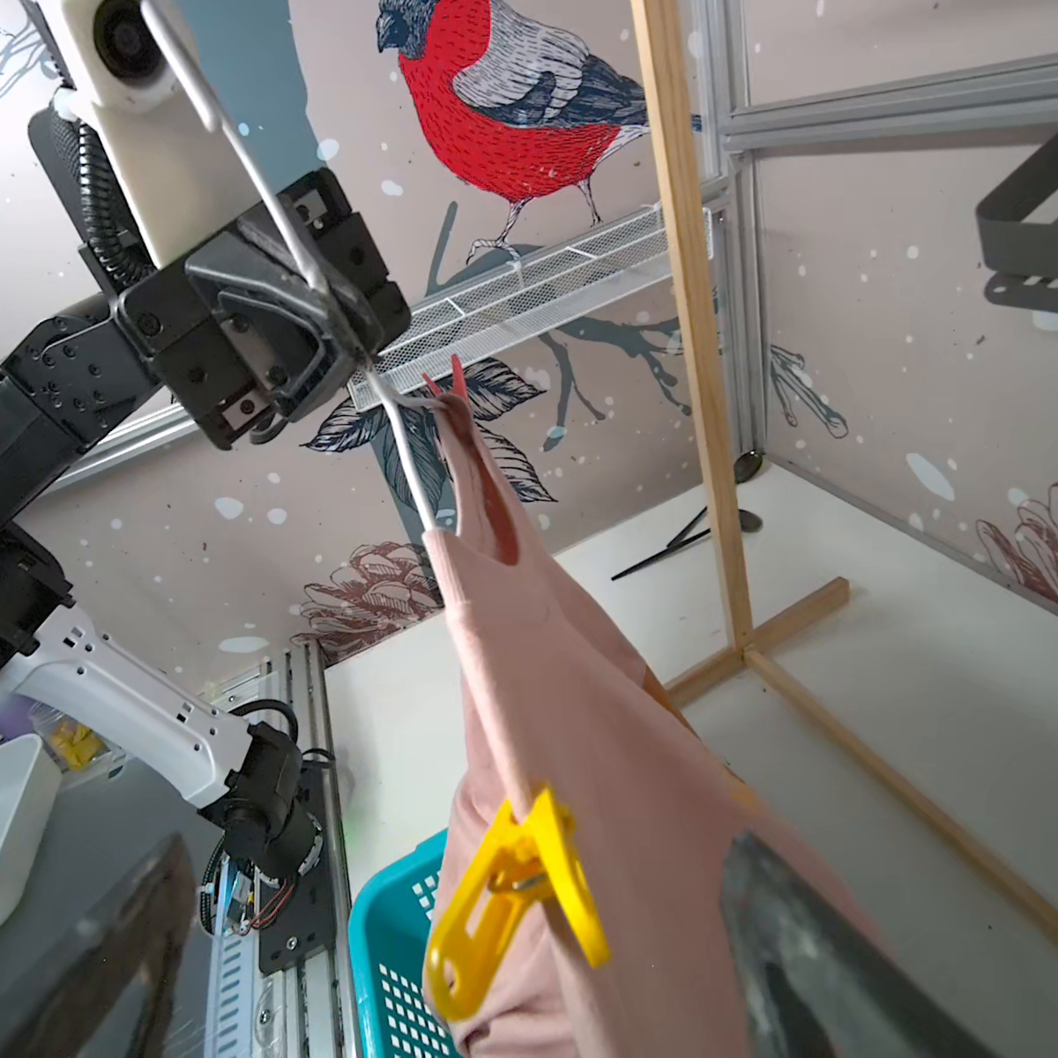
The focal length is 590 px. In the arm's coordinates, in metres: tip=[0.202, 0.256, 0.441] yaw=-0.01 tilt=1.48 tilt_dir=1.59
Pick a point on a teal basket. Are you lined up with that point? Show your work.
Teal basket: at (405, 1026)
Where the gripper would land, going straight down: (505, 972)
Gap right in the image ≈ -0.137 m
Gap up in the image ≈ 0.117 m, ignoring height (the point only appears below the landing spot because of the viewpoint)
Image right, in the arm's axes = (cos(yaw), sin(yaw)) = (cos(-0.01), sin(-0.01)) = (1.000, -0.010)
Image up, in the arm's axes = (-sin(yaw), cos(yaw)) = (0.010, 1.000)
Move = gap right * image right + gap up * image up = -0.137 * (1.000, -0.010) + 0.117 * (0.010, 1.000) = (-0.136, 0.118) m
New position = tip + move = (0.202, 0.256) + (-0.136, 0.118) = (0.066, 0.374) m
Distance to move = sqrt((-0.136)^2 + 0.118^2) = 0.180 m
Lined up (within 0.02 m)? 0.180 >= 0.02, so no
